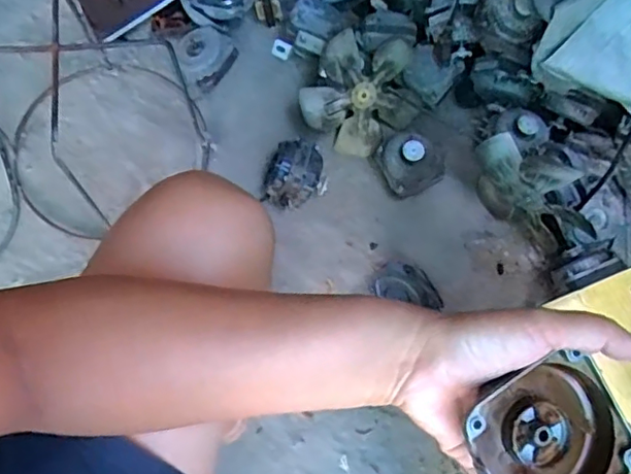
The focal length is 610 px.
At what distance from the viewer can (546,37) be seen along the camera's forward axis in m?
0.72

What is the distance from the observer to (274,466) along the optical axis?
2.563 feet

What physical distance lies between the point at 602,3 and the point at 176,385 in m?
0.67

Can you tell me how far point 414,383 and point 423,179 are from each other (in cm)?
57.0

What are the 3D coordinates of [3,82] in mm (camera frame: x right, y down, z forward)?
(-493, -244, 966)

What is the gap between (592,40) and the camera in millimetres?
724

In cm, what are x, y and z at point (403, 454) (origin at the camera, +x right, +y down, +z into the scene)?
(11.3, 28.0, 78.6)

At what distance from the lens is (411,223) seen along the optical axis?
0.89 metres

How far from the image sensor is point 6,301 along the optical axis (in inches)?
12.29

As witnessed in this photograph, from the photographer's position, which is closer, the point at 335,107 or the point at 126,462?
the point at 126,462

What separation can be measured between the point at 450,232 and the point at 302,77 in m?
0.34

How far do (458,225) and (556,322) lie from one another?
0.58 metres

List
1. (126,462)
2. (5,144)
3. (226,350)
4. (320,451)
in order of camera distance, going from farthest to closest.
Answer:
(5,144) > (320,451) > (126,462) > (226,350)

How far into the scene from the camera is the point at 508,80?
83.9 centimetres

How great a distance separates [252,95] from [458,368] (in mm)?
732

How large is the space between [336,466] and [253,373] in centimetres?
51.9

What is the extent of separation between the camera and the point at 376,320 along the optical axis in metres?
0.32

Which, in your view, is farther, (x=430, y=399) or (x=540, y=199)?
(x=540, y=199)

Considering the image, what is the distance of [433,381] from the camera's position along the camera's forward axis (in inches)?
12.45

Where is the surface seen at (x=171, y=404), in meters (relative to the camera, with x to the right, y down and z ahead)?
(-0.074, 0.087, 0.316)

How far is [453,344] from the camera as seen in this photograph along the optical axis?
0.31 meters

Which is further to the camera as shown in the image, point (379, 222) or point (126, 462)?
point (379, 222)

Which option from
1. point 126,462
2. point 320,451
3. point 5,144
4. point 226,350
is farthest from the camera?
point 5,144
